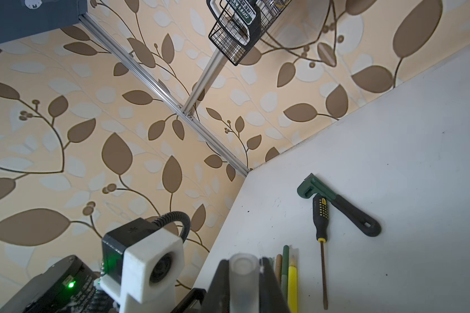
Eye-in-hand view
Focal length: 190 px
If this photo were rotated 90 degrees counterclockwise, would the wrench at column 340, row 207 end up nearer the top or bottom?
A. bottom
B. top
B. top
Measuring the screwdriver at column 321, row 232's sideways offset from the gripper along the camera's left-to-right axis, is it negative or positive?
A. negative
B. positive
B. positive
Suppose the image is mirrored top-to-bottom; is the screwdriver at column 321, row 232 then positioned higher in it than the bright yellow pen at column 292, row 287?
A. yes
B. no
B. no
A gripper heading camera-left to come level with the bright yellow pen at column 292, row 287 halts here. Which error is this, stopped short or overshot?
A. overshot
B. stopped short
A. overshot
